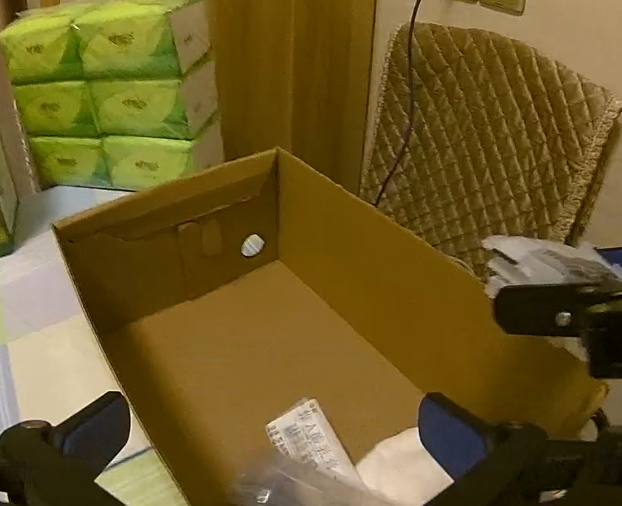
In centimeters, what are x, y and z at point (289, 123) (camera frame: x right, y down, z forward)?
(-3.7, -23.4, 85.0)

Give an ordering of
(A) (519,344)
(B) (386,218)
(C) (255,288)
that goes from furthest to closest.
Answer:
(C) (255,288)
(B) (386,218)
(A) (519,344)

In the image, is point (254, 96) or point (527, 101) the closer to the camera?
point (527, 101)

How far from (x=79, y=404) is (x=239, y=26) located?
58.6cm

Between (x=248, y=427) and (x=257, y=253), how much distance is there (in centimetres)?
18.7

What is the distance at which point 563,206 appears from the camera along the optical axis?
620mm

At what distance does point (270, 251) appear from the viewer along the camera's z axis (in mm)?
487

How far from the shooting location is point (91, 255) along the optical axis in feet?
1.16

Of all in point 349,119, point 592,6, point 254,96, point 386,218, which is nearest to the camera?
point 386,218

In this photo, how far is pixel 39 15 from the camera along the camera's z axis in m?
0.48

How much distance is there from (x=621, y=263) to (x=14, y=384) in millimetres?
452

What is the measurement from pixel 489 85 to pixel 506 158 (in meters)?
0.12

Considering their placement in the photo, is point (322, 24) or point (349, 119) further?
point (349, 119)

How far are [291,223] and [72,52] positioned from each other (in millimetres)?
331

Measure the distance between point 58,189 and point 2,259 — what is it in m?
0.16

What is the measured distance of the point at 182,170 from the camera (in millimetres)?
560

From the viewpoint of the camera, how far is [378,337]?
40.5 centimetres

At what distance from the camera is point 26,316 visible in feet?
1.37

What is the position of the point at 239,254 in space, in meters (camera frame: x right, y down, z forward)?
(-0.069, 0.002, 0.459)

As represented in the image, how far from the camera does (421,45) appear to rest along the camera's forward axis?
29.21 inches

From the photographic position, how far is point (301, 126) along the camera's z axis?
2.873 ft

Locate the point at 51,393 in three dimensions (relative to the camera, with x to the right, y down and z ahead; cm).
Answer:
(-21.8, 11.7, 35.1)

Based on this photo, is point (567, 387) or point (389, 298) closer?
point (567, 387)
